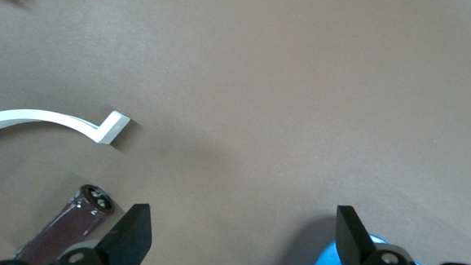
The gripper-frame move from the fingertips to the white curved bracket located at 103,134 is 10 cm left, 4 cm up and 6 cm forward.
